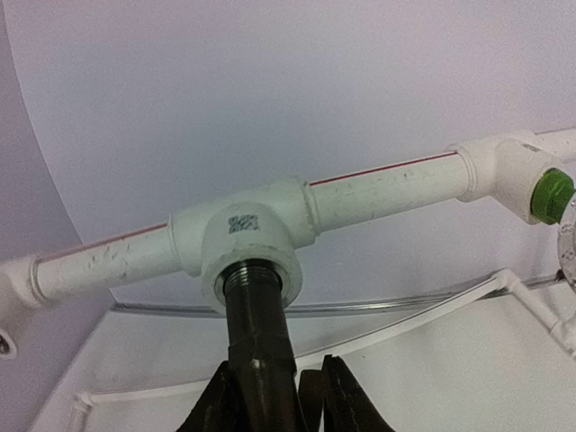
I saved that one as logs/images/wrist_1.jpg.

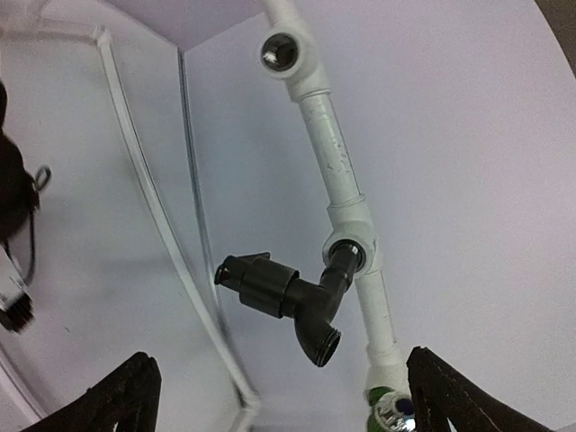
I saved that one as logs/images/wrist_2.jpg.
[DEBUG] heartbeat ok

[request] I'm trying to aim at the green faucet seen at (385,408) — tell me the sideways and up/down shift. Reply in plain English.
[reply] Pointing the fingers straight at the green faucet seen at (385,408) calls for a shift of 9cm to the right and 16cm down.
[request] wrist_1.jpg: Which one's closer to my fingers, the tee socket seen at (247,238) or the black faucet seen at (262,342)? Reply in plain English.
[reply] If you compare the tee socket seen at (247,238) and the black faucet seen at (262,342), the one nearest the gripper jaws is the black faucet.
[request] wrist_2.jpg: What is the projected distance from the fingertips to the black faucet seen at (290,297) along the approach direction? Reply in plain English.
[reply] Counting only the direction the gripper points, the black faucet seen at (290,297) is ahead of the jaw tips by 9cm.
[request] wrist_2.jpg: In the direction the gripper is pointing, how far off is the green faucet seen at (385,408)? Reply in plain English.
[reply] Along where the gripper points, the separation between its tips and the green faucet seen at (385,408) is 7cm.
